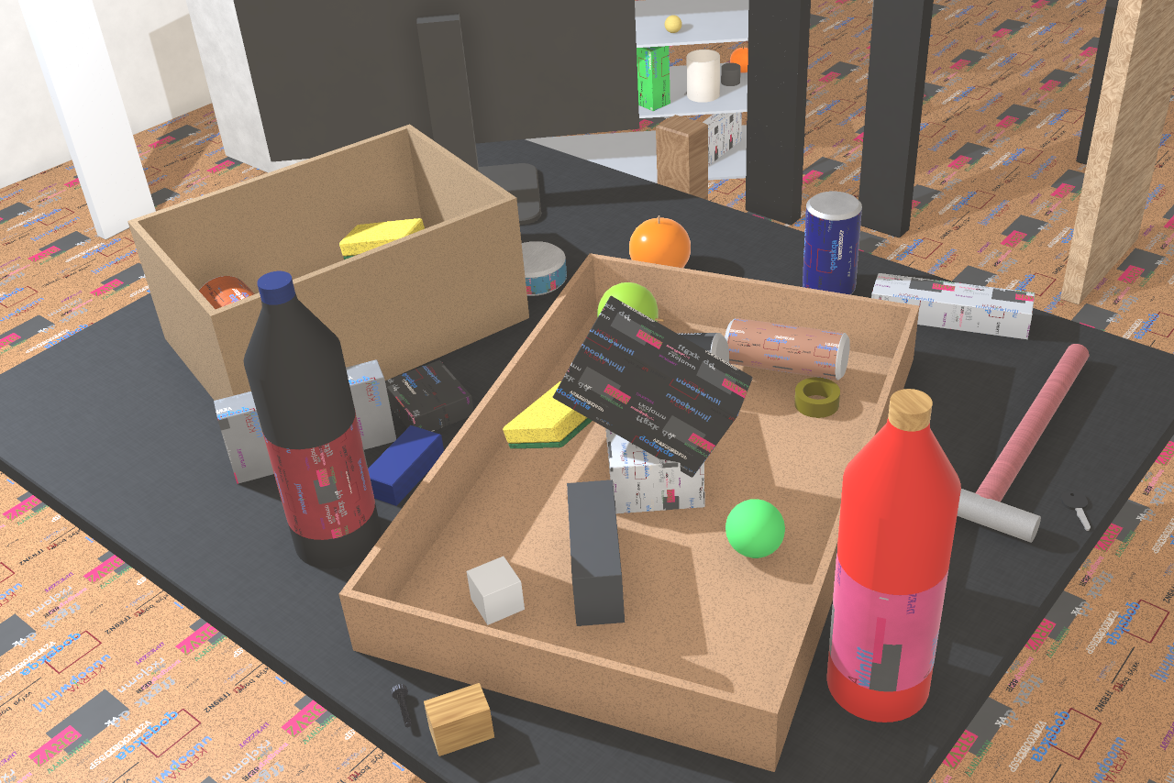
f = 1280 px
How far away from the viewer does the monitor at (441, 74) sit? 1.70 m.
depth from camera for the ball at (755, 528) 1.21 m.
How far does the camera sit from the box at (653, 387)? 1.22 m.
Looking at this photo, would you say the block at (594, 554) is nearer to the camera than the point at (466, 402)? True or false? True.
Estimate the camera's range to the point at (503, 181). 1.87 m.
